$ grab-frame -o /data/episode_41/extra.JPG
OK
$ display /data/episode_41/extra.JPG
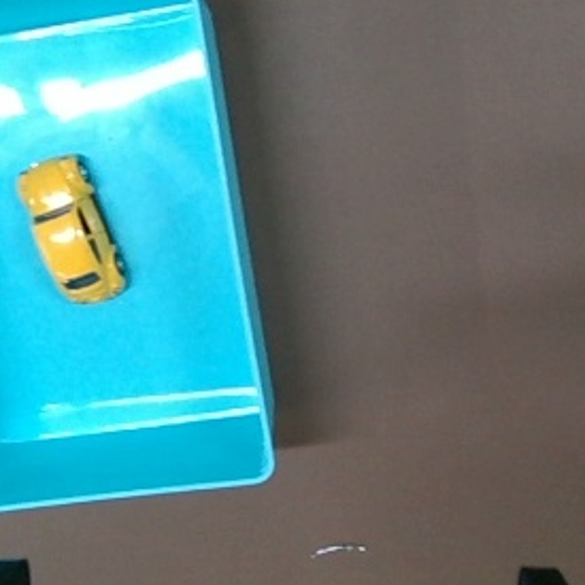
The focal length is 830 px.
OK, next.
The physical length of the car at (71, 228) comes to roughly one hundred one millimetres.
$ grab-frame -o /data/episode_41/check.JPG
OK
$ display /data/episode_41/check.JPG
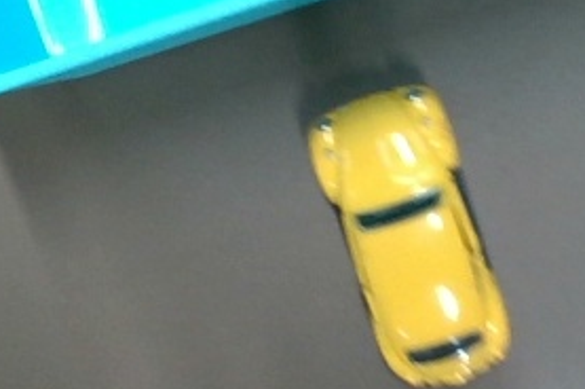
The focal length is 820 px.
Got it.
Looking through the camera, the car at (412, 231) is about two hundred fifty-seven millimetres away.
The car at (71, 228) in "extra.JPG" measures forty-seven millimetres across.
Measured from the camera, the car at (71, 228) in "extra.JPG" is five hundred sixty millimetres away.
